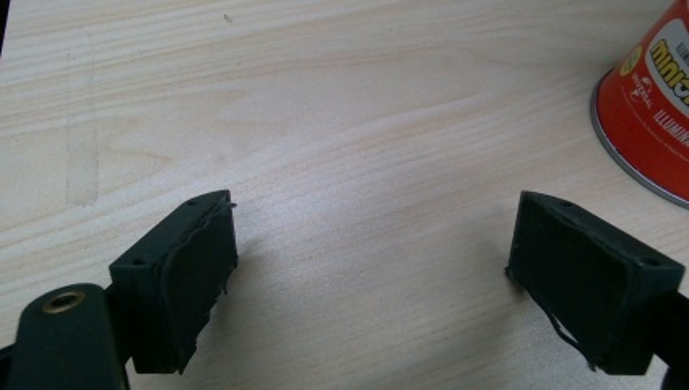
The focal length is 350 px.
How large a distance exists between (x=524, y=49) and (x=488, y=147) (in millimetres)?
55

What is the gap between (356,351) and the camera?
92mm

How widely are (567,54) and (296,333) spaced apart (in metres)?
0.15

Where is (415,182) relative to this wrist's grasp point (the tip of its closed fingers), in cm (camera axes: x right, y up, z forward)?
(1.4, 1.2, 0.2)

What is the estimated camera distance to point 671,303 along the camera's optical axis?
58 mm

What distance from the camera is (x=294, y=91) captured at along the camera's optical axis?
134mm

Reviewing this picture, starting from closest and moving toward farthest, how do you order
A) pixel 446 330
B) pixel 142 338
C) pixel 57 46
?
pixel 142 338, pixel 446 330, pixel 57 46

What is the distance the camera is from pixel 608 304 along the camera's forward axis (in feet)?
0.20

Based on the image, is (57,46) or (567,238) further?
(57,46)

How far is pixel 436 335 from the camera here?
0.09m

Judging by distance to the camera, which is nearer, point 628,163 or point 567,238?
point 567,238

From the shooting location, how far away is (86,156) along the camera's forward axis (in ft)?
0.40

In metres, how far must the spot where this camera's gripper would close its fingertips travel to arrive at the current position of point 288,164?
0.03

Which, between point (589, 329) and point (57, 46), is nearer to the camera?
point (589, 329)

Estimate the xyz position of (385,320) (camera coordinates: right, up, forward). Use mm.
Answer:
(11, -34, 96)

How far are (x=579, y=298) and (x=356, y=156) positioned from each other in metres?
0.07

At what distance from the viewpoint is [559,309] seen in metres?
0.07

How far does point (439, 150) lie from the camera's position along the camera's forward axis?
122 mm

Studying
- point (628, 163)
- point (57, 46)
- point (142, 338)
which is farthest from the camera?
point (57, 46)

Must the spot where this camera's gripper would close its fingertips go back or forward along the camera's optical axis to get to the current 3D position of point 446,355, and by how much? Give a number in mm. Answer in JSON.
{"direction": "back", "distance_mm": 22}

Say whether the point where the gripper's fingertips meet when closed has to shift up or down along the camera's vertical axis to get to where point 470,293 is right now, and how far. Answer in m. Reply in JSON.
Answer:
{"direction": "down", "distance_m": 0.020}

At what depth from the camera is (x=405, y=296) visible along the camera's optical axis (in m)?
0.10

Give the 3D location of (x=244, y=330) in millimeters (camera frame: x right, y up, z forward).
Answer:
(-27, -36, 94)

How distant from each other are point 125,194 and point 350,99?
0.08 m

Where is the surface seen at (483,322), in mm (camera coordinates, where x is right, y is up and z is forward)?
(38, -35, 95)

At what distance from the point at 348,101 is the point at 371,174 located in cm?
3.3

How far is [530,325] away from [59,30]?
211 mm
